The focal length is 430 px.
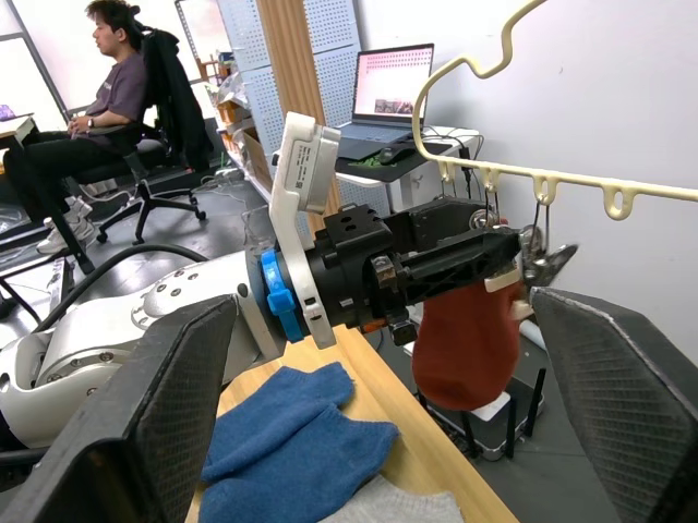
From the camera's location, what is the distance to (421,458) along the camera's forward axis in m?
0.355

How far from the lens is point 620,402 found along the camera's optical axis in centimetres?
7.3

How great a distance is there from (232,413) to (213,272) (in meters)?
0.263

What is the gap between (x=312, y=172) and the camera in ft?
0.651

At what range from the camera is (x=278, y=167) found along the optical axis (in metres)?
0.197

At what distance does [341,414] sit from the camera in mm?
395

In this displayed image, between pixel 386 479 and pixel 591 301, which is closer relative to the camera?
pixel 591 301

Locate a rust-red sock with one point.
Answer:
(465, 332)

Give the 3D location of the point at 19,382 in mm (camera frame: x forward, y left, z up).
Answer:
(184, 144, -54)

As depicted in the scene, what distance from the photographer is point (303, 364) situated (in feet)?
1.557

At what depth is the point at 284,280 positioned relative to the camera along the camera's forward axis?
0.681 ft

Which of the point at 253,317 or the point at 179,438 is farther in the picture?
the point at 253,317

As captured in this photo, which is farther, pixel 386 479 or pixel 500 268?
pixel 386 479

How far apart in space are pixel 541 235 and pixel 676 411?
0.167 metres

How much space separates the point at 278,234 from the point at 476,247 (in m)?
0.100

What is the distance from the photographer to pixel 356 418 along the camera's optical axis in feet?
1.314

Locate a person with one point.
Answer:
(98, 98)

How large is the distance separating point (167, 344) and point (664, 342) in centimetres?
8.5

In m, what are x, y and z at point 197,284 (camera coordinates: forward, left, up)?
(0.205, 0.073, -0.012)
